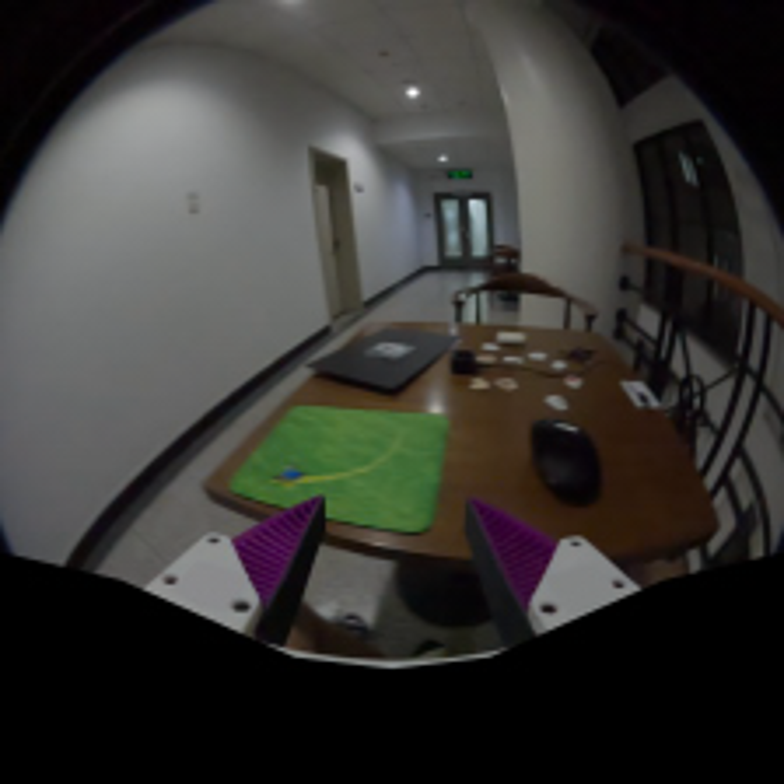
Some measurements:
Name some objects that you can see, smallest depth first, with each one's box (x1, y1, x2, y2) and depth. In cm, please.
1. small white piece: [147, 532, 262, 634]; 6.8 cm
2. small white piece: [528, 536, 640, 634]; 6.8 cm
3. black computer mouse: [532, 420, 602, 504]; 28.6 cm
4. green mouse pad: [231, 406, 448, 532]; 36.4 cm
5. white card: [620, 382, 662, 410]; 45.3 cm
6. small black box: [452, 350, 476, 374]; 56.0 cm
7. black laptop: [308, 329, 455, 392]; 63.2 cm
8. wooden chair: [452, 273, 598, 332]; 132.2 cm

